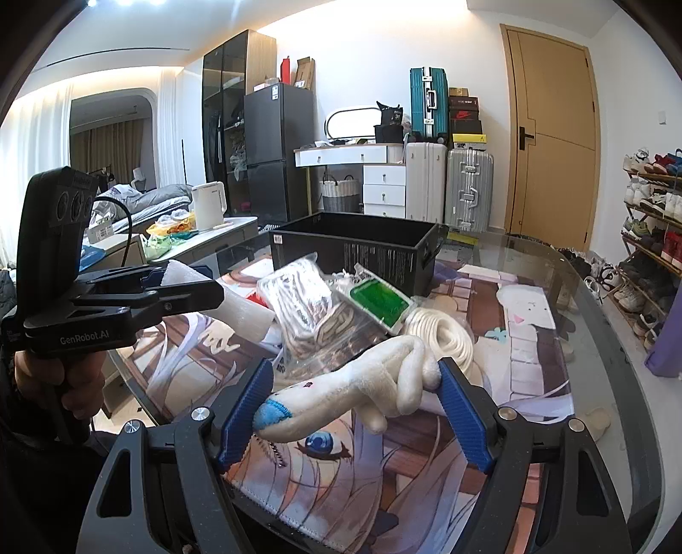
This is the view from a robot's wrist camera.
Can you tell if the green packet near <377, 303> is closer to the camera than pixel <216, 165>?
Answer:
Yes
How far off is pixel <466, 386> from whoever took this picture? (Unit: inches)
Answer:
3.5 inches
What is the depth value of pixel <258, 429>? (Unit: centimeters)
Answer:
8.6 centimeters
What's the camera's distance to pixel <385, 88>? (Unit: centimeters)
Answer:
180.3 centimeters
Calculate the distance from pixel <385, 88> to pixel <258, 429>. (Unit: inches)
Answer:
101.9 inches
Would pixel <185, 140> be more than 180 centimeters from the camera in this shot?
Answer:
Yes
